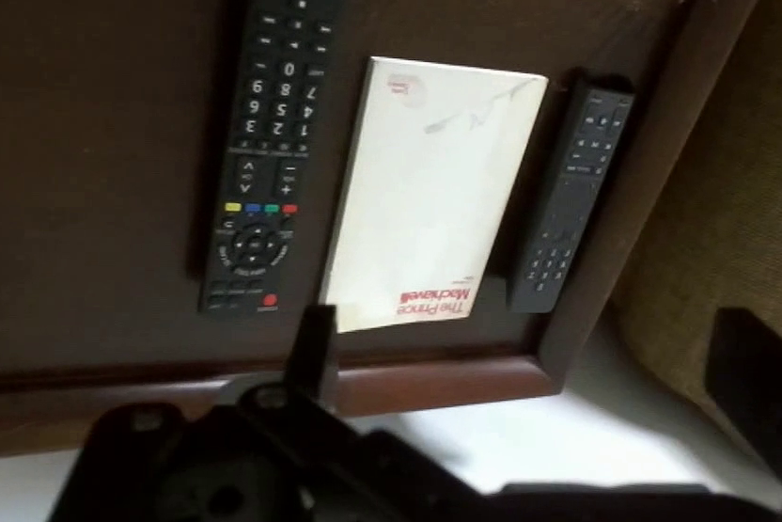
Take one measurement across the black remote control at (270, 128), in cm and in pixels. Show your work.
Actual size ≈ 4.3 cm
Edges: (229, 121), (310, 136)
Size in the image = √((310 − 229)² + (136 − 121)²) = 82 px
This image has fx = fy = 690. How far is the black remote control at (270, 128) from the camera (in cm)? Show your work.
Depth = focal length × actual size / size in the image = 690 × 4.3 / 82 = 36.2 cm
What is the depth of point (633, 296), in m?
0.74
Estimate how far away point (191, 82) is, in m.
0.36
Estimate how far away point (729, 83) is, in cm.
62.8
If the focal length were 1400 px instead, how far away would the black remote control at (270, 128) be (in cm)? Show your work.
Depth = focal length × actual size / size in the image = 1400 × 4.3 / 82 = 73.4 cm
